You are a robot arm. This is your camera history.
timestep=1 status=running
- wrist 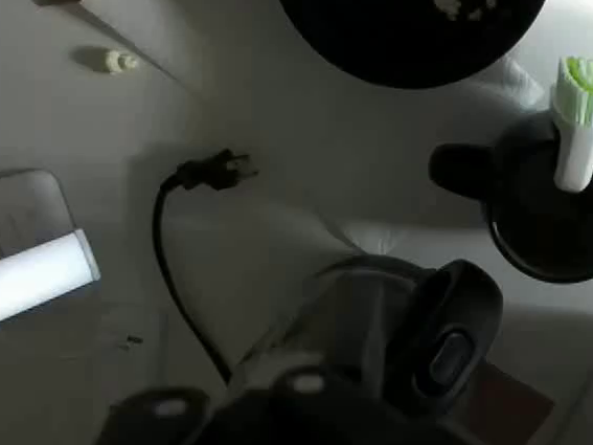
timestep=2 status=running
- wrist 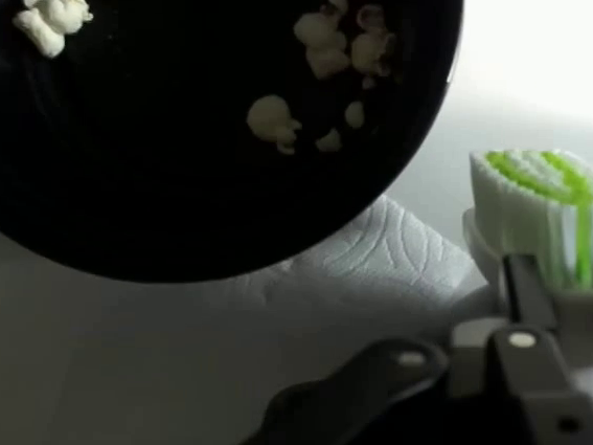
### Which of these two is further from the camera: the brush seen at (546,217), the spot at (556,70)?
the spot at (556,70)

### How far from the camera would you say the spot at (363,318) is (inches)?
11.4 inches

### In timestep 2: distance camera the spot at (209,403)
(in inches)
11.7 inches

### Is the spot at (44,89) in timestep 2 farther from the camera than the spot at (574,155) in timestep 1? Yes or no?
no

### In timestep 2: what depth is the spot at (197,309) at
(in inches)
11.8 inches

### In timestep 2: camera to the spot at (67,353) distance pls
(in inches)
12.0 inches

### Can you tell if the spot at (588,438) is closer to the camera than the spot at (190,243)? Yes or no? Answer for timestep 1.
yes

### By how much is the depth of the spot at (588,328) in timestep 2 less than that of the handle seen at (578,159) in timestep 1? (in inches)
9.7 inches

